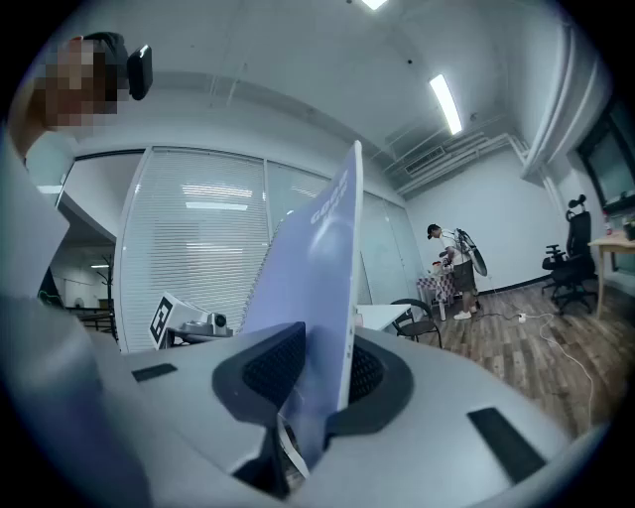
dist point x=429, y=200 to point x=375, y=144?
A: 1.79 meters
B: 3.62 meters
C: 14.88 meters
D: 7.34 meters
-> A
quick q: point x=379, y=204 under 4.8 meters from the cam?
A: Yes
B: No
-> A
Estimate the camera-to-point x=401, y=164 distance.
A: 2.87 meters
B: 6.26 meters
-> A
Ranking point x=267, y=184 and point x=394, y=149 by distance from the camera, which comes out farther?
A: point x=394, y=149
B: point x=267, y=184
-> A
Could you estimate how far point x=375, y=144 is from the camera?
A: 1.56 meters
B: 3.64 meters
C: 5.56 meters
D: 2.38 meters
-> D
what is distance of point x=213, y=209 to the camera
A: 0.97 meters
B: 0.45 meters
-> A
